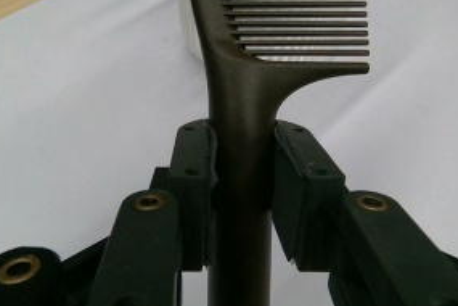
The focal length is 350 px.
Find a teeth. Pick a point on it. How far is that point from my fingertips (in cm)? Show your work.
Where the fingertips would meet: at (248, 169), depth ≈ 11.2 cm
Teeth: at (293, 5), depth ≈ 9.9 cm
Ahead = object depth - fingertip depth = 9.9 - 11.2 = -1.3 cm
Right of the fingertips ≈ 1.2 cm
Down from the fingertips ≈ -4.8 cm
Straight-line distance = √(ahead² + right² + down²) = √((-1.3)² + 1.2² + (-4.8)²) = 5.1 cm
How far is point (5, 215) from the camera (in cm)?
19.2
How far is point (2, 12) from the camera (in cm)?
31.6
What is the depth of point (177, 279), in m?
0.06
